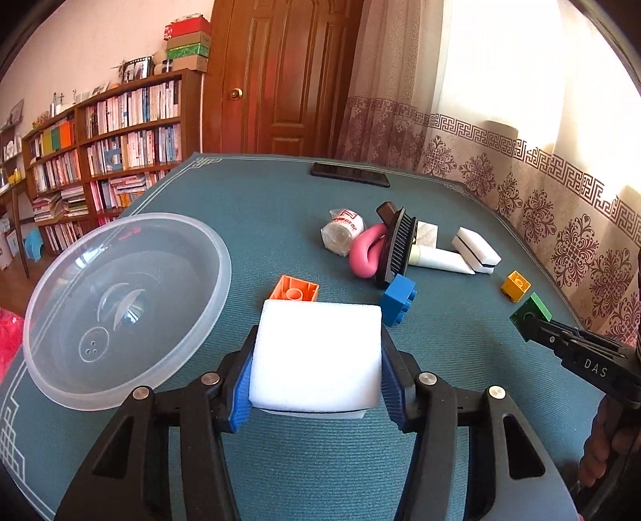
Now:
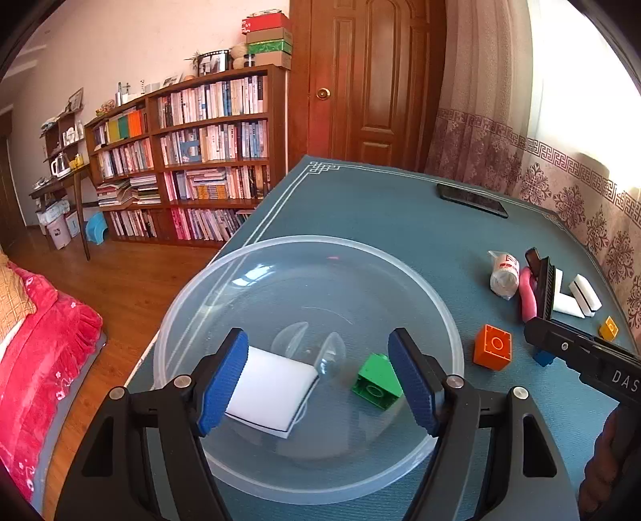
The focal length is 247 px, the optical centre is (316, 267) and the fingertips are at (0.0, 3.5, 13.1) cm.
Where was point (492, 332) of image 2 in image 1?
[291, 283]
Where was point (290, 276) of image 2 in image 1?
[124, 252]
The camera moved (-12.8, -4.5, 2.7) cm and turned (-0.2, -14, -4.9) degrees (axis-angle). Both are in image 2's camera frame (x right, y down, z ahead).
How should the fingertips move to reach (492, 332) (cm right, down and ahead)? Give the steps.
Same point in image 1: (291, 283)
Lens distortion: too large to triangulate
Depth by eye ≈ 17.2 cm
Right of the camera ≈ 15.6 cm
Down from the camera ≈ 5.7 cm
From the fingertips = (right, down, depth) - fingertips = (15.6, 5.7, 17.2) - (0.0, 3.5, 13.1) = (15.6, 2.2, 4.1) cm
If I closed now, would that point be between the fingertips? no
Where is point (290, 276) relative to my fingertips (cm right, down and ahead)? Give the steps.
Same point in image 1: (124, 252)
Lens distortion: too large to triangulate
Depth by eye ≈ 24.2 cm
Right of the camera = (x - centre x) · depth / focal length = (290 - 316) · 24.2 / 247 = -2.5 cm
Down from the camera = (y - centre y) · depth / focal length = (276 - 267) · 24.2 / 247 = 0.9 cm
From the fingertips = (right, down, depth) - fingertips = (-2.5, 0.9, 24.2) - (0.0, 3.5, 13.1) = (-2.5, -2.6, 11.1) cm
If I closed now, would that point be between the fingertips? no
